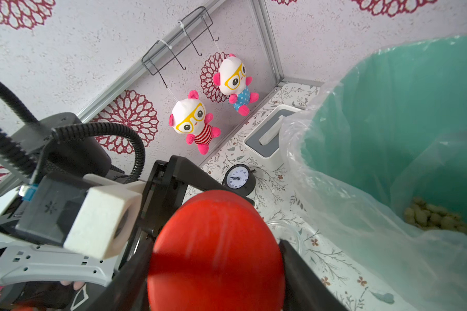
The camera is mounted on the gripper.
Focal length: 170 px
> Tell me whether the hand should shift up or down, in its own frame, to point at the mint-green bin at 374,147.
down
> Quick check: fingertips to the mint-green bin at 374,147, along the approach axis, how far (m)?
approx. 0.204 m
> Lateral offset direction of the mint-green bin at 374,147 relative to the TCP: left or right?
right
